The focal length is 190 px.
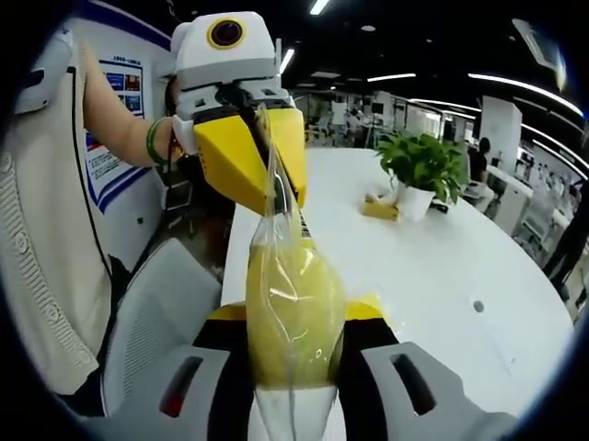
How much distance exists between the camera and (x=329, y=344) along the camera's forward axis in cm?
6.3

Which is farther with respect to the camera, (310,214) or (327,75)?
(327,75)

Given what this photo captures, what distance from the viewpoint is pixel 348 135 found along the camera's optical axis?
4940mm

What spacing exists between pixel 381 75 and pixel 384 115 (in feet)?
4.173

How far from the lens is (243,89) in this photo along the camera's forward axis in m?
0.106

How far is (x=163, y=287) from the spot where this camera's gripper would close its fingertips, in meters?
0.284

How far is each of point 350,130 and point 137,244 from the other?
17.681ft

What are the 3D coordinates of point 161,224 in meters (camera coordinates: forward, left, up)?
(1.928, 1.615, -0.087)

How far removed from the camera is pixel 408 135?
21.88 inches

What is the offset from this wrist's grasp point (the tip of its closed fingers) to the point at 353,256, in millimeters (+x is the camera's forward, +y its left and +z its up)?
(368, -143, -50)

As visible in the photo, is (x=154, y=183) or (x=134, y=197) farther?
(x=154, y=183)

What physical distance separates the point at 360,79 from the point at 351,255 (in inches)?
239.58

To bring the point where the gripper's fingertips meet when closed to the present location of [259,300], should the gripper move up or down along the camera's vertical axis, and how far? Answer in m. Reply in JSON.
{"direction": "up", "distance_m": 0.025}

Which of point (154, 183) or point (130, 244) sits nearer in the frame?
point (130, 244)

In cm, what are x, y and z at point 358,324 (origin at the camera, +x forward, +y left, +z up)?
(7.3, -2.7, -4.7)

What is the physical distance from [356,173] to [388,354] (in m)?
1.137

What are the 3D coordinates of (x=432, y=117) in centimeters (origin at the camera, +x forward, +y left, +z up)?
(422.6, -411.1, 304.1)

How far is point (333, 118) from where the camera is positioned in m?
4.973

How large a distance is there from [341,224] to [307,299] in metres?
0.583

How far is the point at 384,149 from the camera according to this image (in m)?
0.646

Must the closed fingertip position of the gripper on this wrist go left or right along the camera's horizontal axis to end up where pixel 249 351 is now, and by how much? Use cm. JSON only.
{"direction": "left", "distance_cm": 3.0}

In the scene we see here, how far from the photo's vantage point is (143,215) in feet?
5.304

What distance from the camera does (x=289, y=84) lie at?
492.3 centimetres

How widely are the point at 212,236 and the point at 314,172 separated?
1.299 meters

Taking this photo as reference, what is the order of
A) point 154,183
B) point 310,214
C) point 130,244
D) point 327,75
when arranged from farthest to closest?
point 327,75, point 154,183, point 130,244, point 310,214

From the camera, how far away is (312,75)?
4625 millimetres

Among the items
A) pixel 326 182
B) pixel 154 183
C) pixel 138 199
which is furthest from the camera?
pixel 154 183
